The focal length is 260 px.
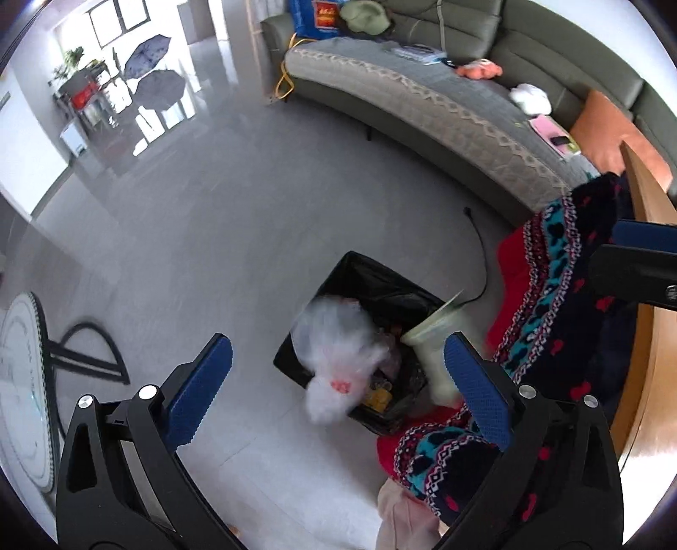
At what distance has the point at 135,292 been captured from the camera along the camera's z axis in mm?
764

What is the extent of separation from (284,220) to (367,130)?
0.609 meters

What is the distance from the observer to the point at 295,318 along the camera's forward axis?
0.739 meters

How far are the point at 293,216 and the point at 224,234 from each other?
260 millimetres

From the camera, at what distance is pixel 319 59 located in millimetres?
793

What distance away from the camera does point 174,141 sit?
1.191 metres

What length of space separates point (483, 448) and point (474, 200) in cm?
92.5

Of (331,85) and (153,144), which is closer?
(331,85)

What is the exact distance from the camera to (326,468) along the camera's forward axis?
0.548 metres

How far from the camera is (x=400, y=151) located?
3.416ft

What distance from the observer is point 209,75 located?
5.182ft

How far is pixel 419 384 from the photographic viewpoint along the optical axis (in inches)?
19.56

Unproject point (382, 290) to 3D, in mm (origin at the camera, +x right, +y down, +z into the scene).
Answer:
(104, 45, 623)

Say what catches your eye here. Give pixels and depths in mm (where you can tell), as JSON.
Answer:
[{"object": "blurred clear plastic bag", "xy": [334, 355]}, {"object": "fan", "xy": [26, 380]}, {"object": "grey-covered sofa", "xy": [423, 97], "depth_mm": 649}, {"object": "black cable", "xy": [486, 276]}, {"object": "pale green cup", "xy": [436, 347]}, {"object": "black-lined trash bin", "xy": [367, 279], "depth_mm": 628}]

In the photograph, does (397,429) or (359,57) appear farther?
(359,57)

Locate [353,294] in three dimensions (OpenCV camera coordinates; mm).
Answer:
(37, 59, 672)

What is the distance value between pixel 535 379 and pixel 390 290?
38.8 cm

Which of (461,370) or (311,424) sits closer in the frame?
(461,370)
